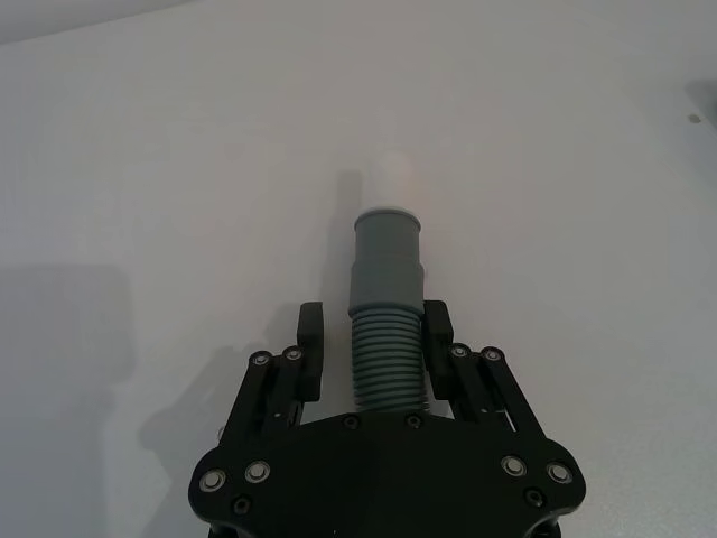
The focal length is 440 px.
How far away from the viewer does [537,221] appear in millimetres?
199

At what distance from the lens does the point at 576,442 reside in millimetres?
165

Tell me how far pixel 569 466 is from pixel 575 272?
0.344 ft

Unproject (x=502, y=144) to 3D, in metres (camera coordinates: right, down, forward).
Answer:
(0.070, -0.061, 0.213)

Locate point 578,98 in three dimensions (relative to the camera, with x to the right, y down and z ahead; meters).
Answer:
(0.116, -0.090, 0.229)

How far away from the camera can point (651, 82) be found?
24.4cm

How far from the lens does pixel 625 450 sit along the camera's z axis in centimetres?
16.5

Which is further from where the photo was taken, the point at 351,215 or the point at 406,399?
the point at 351,215

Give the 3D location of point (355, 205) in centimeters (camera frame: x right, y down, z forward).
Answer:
(-0.1, -3.2, 21.6)

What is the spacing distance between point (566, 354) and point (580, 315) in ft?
0.06

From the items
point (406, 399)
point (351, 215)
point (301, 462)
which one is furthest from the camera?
point (351, 215)

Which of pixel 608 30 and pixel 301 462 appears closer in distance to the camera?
pixel 301 462

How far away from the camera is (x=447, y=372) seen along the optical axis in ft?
0.49

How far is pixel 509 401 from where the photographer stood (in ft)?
0.43

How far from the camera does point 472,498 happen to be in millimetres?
100

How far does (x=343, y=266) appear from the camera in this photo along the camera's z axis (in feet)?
0.66

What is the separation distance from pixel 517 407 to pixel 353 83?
0.19 m

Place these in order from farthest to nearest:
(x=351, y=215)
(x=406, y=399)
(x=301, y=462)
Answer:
(x=351, y=215)
(x=406, y=399)
(x=301, y=462)

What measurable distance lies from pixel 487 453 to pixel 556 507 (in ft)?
0.06

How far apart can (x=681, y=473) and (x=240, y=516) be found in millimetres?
159

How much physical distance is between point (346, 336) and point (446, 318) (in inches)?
1.81

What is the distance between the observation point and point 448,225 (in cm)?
19.2

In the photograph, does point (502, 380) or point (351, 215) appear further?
point (351, 215)
